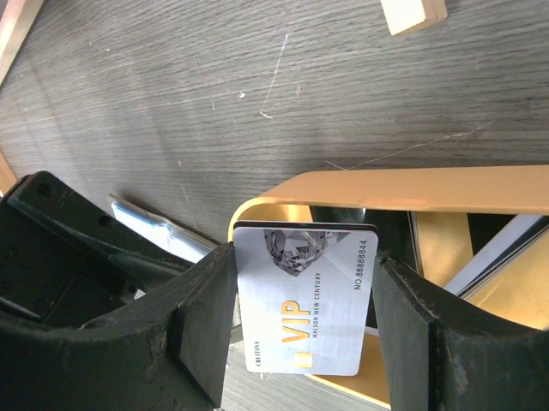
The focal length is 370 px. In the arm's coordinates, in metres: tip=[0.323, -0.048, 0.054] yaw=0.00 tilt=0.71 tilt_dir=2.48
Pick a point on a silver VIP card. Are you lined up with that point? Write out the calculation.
Silver VIP card: at (304, 261)
Spot straight below the gripper: (306, 255)
Gap right in the image: about 0.003 m
Gap up in the image: about 0.001 m
Image right, in the arm's axes = (cos(yaw), sin(yaw)) = (cos(0.00), sin(0.00)) = (1.000, 0.000)
Image up, in the arm's axes = (-sin(yaw), cos(yaw)) = (0.000, 1.000)
Move = gap right * image right + gap up * image up = 0.003 * (1.000, 0.000) + 0.001 * (0.000, 1.000) = (0.003, 0.001) m
Goal = tip + move = (0.323, -0.048) + (0.003, 0.001) = (0.326, -0.047) m
Distance to move = sqrt(0.003^2 + 0.001^2) = 0.003 m
Lined up (within 0.02 m)? 0.003 < 0.02, so yes
